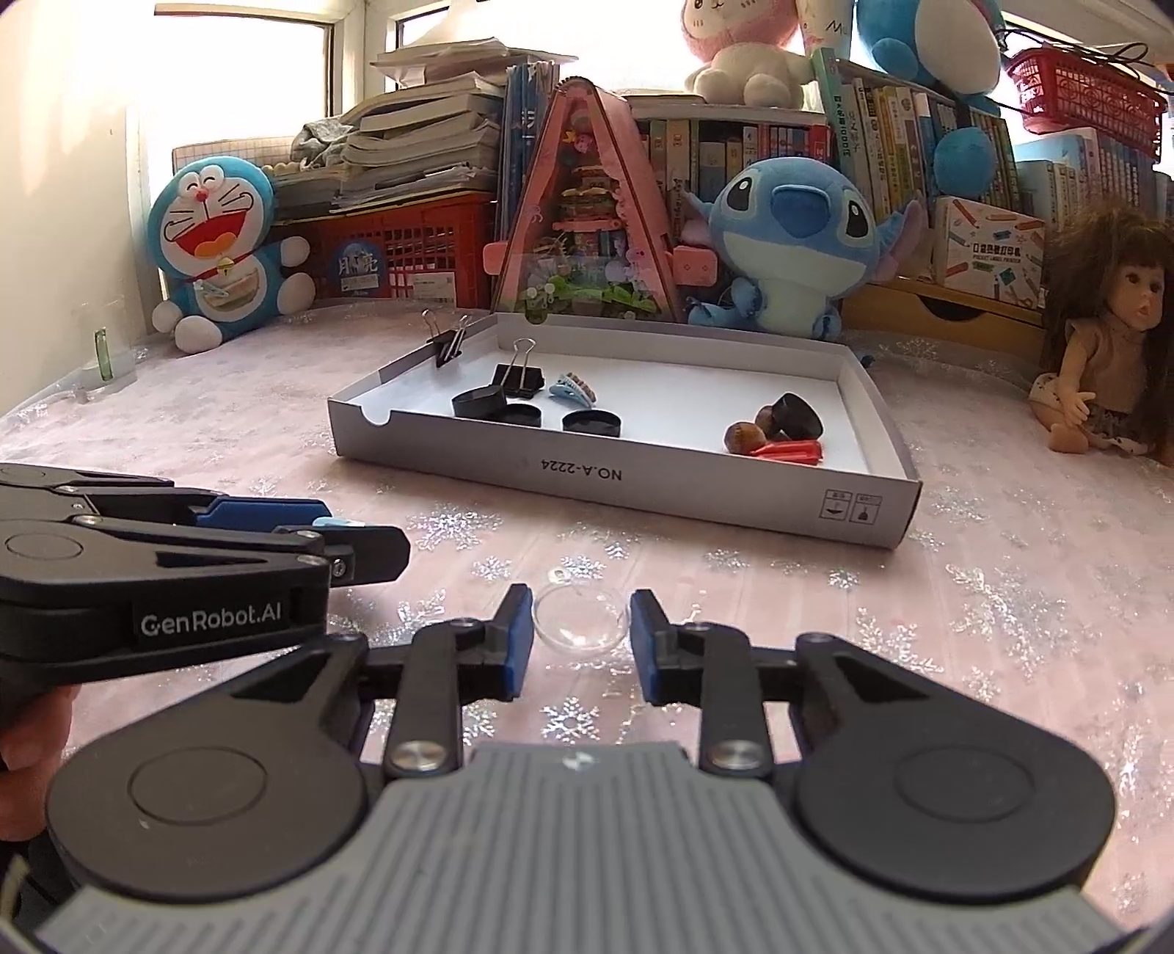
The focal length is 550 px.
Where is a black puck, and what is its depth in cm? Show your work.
Pixel: (483, 402)
Edges: (453, 412), (505, 397)
Size in pixels = √((505 − 453)² + (412 − 397)²) = 54 px
Physical size ≈ 3.3 cm
Depth = focal length × physical size / size in pixels = 550 × 3.3 / 54 = 33.6 cm
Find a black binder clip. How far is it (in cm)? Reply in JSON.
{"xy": [523, 382], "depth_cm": 37.2}
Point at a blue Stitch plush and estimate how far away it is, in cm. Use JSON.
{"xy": [800, 240], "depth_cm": 38.1}
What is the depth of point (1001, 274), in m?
0.411
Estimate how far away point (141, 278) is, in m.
0.502
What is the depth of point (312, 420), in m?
0.346
